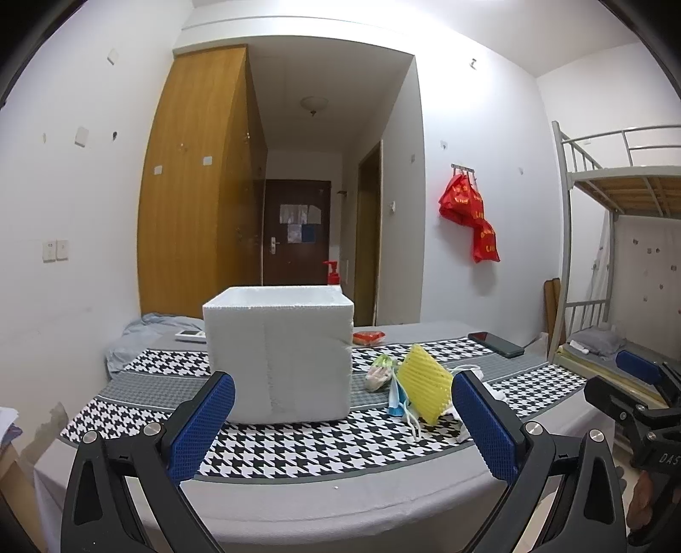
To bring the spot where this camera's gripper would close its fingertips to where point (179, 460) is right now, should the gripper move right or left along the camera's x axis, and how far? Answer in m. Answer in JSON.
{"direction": "left", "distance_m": 0.050}

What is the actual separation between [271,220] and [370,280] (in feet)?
6.107

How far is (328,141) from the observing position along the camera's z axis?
334.1cm

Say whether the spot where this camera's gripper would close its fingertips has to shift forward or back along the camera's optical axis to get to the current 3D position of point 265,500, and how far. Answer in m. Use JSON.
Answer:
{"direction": "forward", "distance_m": 0.053}

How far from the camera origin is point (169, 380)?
1.248 ft

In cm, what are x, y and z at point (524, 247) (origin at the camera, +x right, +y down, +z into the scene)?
(146.7, -39.1, 172.0)

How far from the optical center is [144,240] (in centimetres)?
127.8

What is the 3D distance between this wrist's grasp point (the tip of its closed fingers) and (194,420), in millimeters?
78

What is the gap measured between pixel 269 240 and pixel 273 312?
3796 mm

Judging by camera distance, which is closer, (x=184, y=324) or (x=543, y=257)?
(x=184, y=324)

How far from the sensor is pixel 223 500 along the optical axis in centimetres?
17.2

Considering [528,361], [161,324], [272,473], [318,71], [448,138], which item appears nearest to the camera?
[272,473]

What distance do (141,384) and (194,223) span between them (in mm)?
1270

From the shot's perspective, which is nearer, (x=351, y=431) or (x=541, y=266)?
(x=351, y=431)

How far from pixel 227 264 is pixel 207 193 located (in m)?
0.548

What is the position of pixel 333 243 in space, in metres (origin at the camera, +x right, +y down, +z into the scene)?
(-0.136, -0.817, 4.044)

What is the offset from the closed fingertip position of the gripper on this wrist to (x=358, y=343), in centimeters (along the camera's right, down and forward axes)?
(3.8, 7.7, 48.9)

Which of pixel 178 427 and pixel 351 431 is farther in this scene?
pixel 351 431

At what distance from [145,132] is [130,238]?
0.720 m

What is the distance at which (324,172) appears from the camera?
3.810 metres

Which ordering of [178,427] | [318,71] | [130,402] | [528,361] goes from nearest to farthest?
[178,427] < [130,402] < [528,361] < [318,71]

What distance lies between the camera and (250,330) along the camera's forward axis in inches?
10.90

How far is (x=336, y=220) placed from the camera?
156.89 inches

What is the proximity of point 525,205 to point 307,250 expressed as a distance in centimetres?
307.7

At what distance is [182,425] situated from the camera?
0.216 ft

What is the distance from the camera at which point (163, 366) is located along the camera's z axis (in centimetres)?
42.9

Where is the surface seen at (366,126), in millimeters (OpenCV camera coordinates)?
(273, -1960, 2563)
